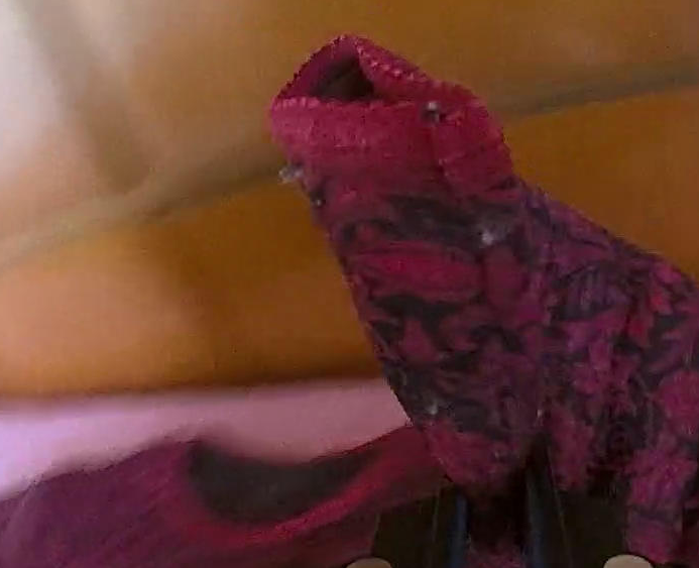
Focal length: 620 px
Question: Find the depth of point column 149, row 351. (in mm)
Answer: Roughly 515 mm

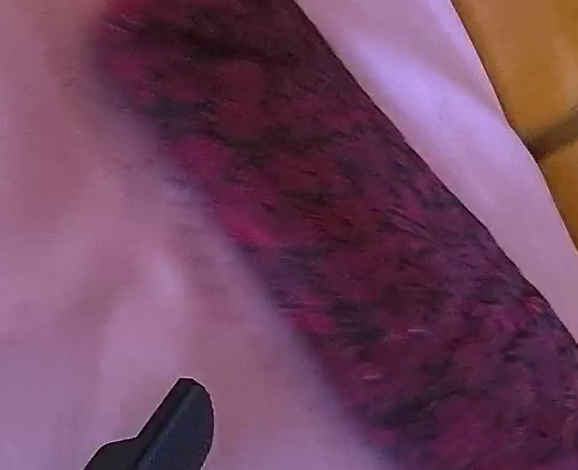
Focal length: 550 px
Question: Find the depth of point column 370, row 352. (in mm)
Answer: Roughly 172 mm

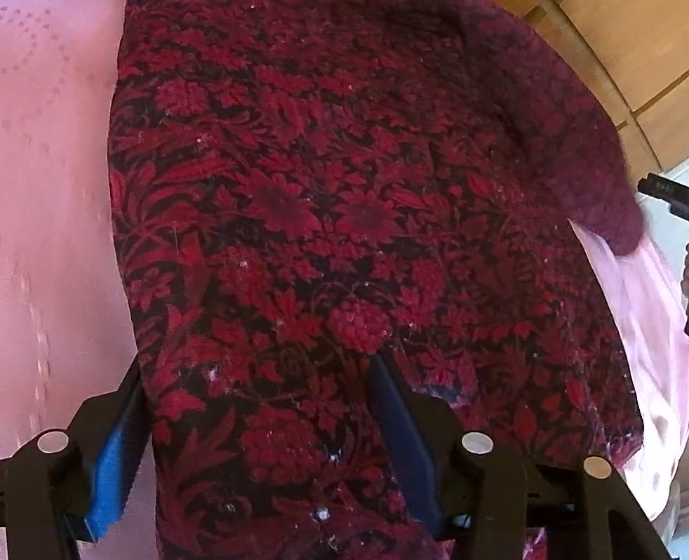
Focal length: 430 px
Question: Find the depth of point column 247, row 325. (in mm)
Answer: Roughly 106 mm

